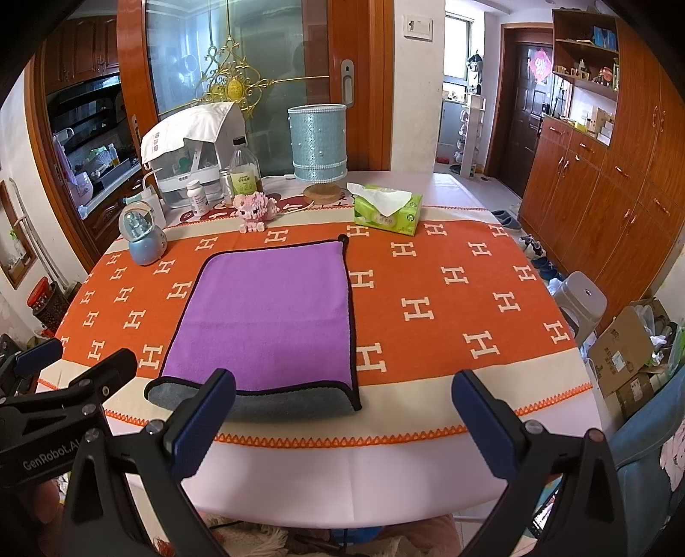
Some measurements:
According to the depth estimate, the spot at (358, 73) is 575 millimetres from the camera.
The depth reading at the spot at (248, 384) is 313 millimetres.
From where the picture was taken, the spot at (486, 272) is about 452 millimetres away.
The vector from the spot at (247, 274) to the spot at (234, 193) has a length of 277 millimetres.
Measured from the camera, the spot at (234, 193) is 590 millimetres away.
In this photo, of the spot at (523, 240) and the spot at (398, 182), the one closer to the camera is the spot at (398, 182).
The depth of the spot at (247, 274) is 455 millimetres.
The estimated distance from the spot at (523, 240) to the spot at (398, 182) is 1574 millimetres.
